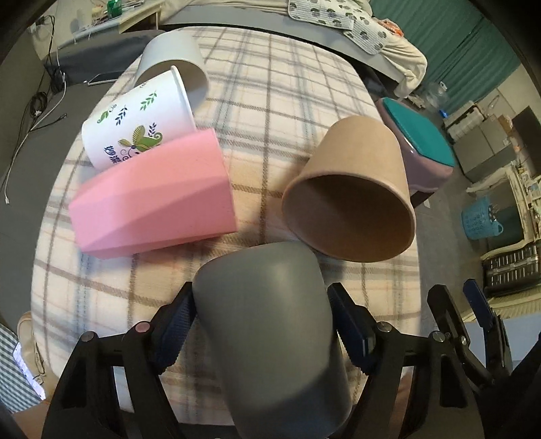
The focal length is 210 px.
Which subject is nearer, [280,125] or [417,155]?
[280,125]

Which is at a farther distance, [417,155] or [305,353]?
[417,155]

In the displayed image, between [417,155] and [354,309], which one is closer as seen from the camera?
[354,309]

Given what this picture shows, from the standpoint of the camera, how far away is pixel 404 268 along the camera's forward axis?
0.177m

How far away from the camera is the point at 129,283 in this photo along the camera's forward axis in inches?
4.74

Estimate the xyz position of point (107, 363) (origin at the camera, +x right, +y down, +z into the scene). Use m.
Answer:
(-0.064, 0.055, 0.055)

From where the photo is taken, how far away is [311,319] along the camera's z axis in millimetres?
80

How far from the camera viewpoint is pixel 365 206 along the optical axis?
0.166m

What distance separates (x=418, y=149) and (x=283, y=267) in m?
0.466

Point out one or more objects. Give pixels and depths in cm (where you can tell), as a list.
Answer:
- white printed cup (139, 122): 10.2 cm
- grey cup (271, 331): 7.5 cm
- brown paper cup (355, 192): 17.6 cm
- pink faceted cup (152, 199): 8.9 cm
- plain white cup (176, 61)
- checked cloth (271, 101): 20.1 cm

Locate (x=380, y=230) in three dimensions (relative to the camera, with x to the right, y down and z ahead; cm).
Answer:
(9.1, -0.1, 14.2)

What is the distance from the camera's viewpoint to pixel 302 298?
82 mm

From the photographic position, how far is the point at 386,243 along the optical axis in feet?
0.425

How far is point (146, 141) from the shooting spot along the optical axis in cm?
11.3

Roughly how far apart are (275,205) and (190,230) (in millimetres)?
78

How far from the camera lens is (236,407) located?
2.69 inches

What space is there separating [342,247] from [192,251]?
0.113 m

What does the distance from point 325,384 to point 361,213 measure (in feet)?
0.457
